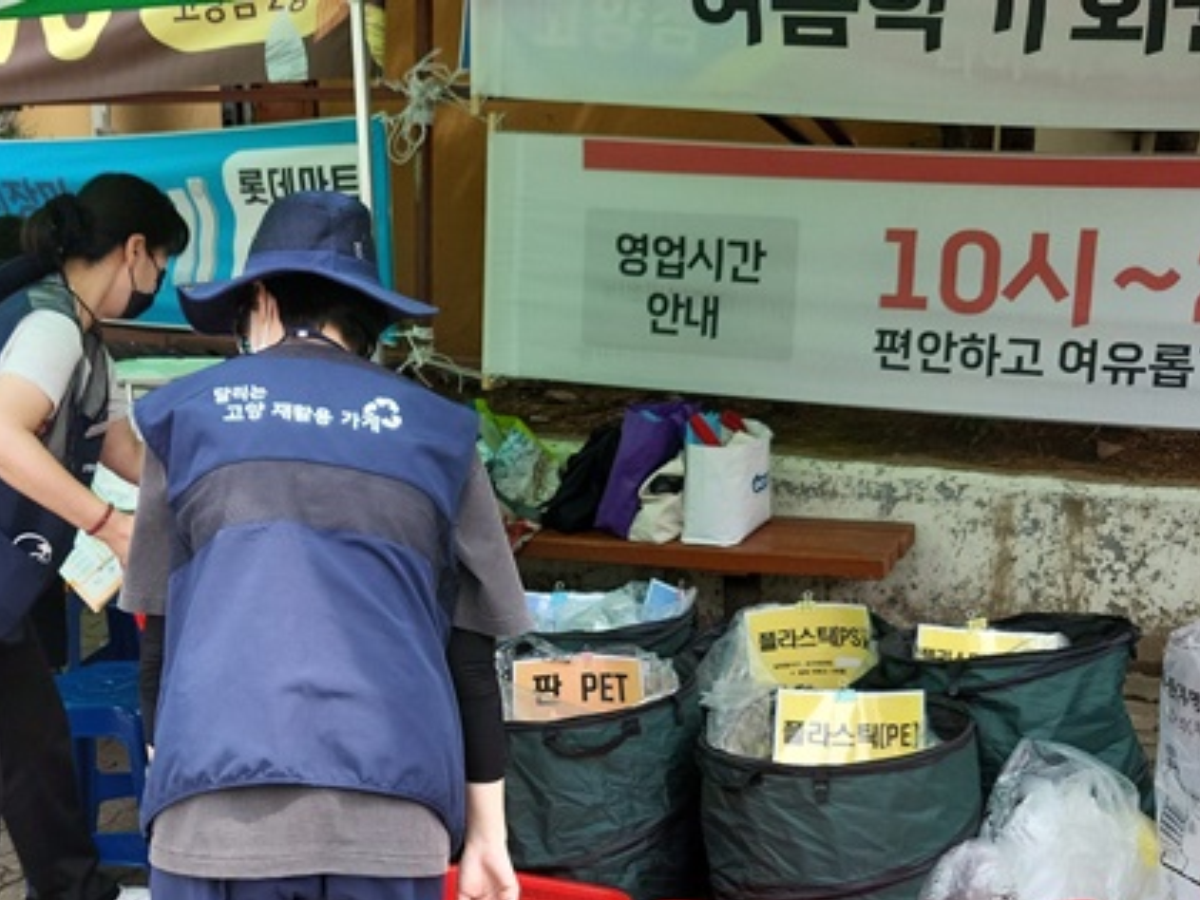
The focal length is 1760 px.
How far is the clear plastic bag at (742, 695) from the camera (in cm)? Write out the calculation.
Opposite edges: (744, 612), (743, 758)
Actual size ≈ 36.9 cm
Size in pixels = √((744 - 743)² + (758 - 612)²) = 146 px
Depth = focal length · actual size / size in pixels = 1760 · 36.9 / 146 = 444.8 cm
